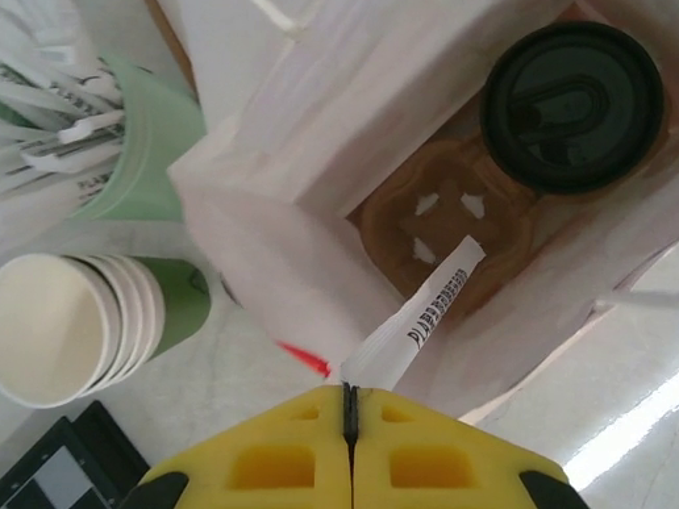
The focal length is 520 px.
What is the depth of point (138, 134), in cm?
28.9
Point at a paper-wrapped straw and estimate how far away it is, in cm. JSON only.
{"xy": [415, 318], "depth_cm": 14.2}
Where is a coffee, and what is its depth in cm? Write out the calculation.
Pixel: (574, 108)
Endpoints: (534, 33), (609, 183)
Size in pixels = √((609 - 534)² + (183 - 33)²) = 168 px
Actual size ≈ 8.5 cm
Distance = focal length · actual size / size in pixels = 520 · 8.5 / 168 = 26.3 cm
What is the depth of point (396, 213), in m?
0.37
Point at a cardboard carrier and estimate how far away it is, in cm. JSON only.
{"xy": [442, 213], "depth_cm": 37.2}
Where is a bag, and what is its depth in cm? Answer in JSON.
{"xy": [371, 76], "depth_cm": 23.2}
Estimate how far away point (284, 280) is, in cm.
17.3
